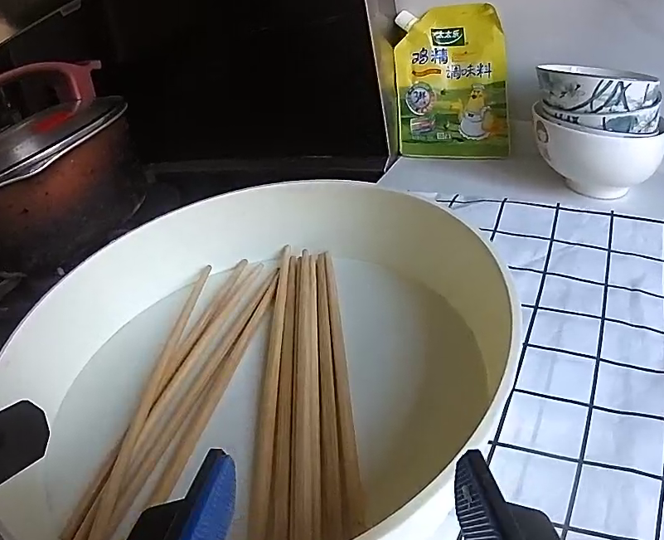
Tell me if the yellow pouch at pixel (448, 80) is beyond 120 centimetres from the camera. Format: JSON
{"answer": false}
Out of the surface at (89, 347) and the surface at (574, 401), which is closer in? Format: JSON
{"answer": "surface at (574, 401)"}
What depth does the camera see the surface at (342, 107) at, in cm? Format: JSON
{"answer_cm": 54.0}
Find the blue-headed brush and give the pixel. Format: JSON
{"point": null}
